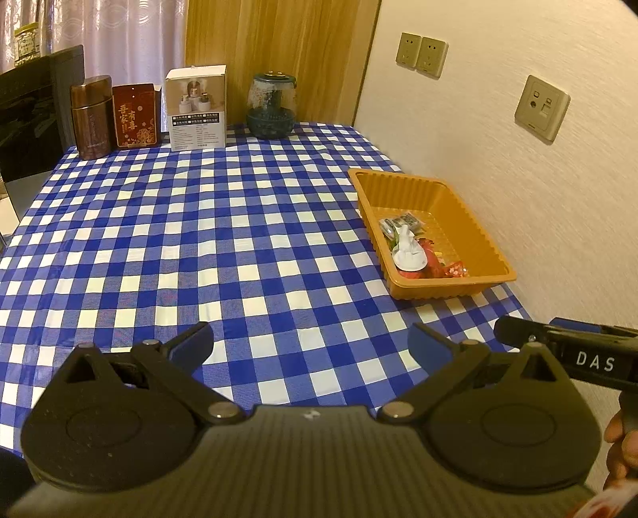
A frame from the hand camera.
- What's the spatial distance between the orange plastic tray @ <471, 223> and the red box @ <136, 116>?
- 74.2 cm
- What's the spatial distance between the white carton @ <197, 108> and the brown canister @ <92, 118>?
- 26.7 cm
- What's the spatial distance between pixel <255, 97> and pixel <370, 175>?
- 35.3 cm
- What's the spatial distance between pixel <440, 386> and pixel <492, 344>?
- 36.9 cm
